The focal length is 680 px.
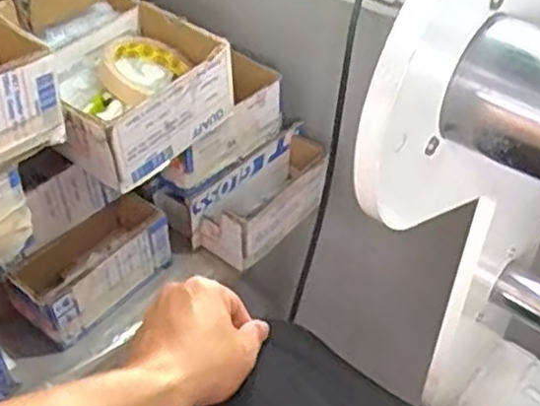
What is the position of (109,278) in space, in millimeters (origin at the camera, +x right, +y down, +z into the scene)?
(-162, 76, 691)

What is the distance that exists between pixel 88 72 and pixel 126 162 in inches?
5.59

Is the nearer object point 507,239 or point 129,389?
point 129,389

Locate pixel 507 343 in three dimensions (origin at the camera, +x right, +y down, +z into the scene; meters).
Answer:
(0.236, 0.139, 0.677)

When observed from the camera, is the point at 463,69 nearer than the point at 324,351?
Yes

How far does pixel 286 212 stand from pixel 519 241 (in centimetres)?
31.1

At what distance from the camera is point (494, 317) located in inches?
26.44

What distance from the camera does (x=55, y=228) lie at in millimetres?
683

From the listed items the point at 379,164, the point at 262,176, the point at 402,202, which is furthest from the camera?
the point at 262,176

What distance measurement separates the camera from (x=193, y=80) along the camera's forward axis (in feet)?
2.05

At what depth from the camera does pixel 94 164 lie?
24.11 inches

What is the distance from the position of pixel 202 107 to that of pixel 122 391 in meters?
0.32

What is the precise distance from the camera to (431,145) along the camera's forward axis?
253 millimetres

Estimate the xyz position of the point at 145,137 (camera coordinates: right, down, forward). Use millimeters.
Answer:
(-112, -59, 609)

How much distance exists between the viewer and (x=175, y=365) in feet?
1.44

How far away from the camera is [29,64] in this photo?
47.1 cm

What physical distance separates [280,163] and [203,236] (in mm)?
146

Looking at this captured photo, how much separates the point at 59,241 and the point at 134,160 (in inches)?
7.18

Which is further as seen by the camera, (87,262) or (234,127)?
(234,127)

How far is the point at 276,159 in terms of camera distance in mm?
835

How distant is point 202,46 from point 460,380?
40.1 centimetres

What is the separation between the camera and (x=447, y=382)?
2.101 feet

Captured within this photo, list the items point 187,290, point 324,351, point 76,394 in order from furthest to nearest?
point 324,351, point 187,290, point 76,394
